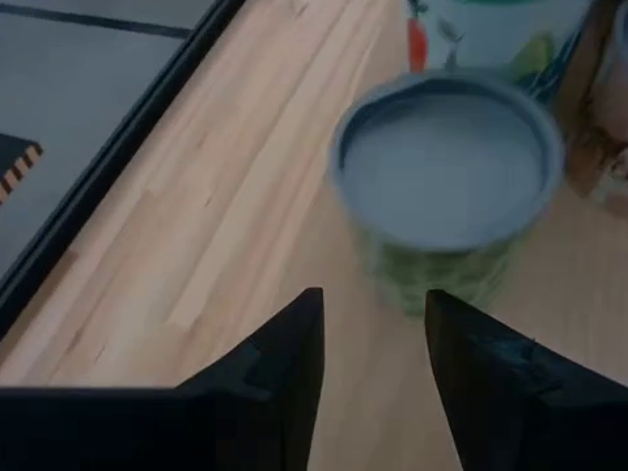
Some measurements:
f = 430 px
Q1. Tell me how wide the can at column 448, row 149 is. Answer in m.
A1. 0.061 meters.

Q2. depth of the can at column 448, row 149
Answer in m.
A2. 0.125 meters.

